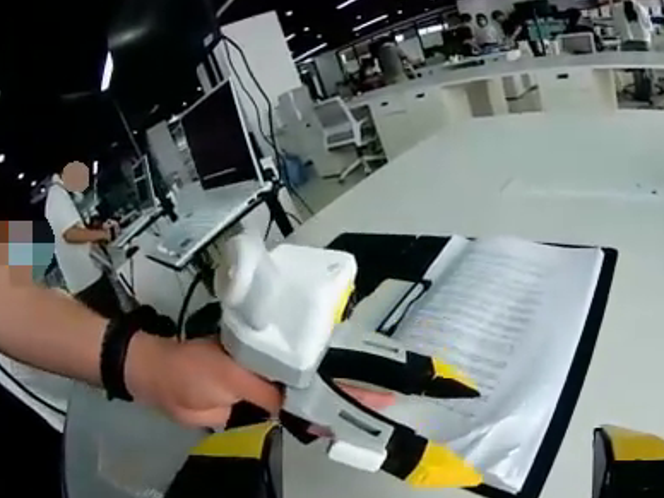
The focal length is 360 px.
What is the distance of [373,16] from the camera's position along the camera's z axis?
4947mm

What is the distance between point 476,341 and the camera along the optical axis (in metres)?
0.31

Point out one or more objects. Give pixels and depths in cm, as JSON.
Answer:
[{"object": "page", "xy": [510, 322], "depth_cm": 31.1}]

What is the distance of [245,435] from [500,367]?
25.8cm

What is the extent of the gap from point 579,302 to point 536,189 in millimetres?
309

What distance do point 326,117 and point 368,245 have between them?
3203 mm

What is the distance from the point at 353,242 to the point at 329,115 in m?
3.12

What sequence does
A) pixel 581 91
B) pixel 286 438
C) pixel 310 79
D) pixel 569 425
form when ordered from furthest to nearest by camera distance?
pixel 310 79 > pixel 581 91 > pixel 286 438 > pixel 569 425

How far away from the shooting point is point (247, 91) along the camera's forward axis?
416.8cm

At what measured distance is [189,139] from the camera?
0.90 m

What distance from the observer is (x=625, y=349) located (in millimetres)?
224

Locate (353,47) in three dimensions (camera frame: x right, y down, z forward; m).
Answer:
(0.145, -3.121, 4.995)

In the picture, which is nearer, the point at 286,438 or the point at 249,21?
the point at 286,438

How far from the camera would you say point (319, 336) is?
186mm

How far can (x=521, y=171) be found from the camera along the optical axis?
61.3cm

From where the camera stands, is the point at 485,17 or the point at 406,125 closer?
the point at 406,125

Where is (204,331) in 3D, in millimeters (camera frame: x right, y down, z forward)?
(-232, 137, 602)

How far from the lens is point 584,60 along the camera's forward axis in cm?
191.3
